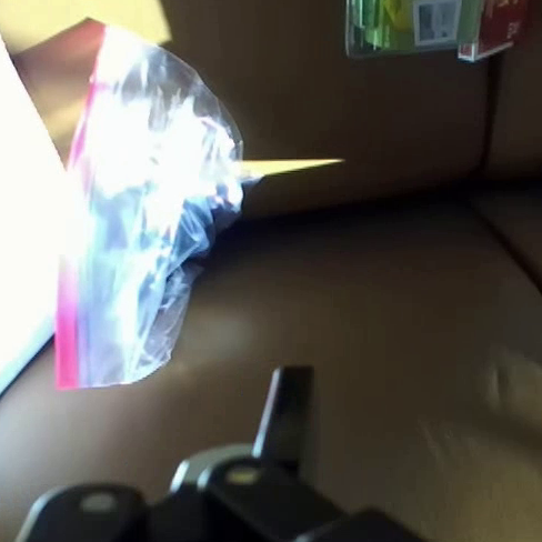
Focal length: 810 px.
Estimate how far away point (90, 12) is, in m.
0.587
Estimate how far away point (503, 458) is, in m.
0.615
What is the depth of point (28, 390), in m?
0.605
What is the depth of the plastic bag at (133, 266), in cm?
62.7
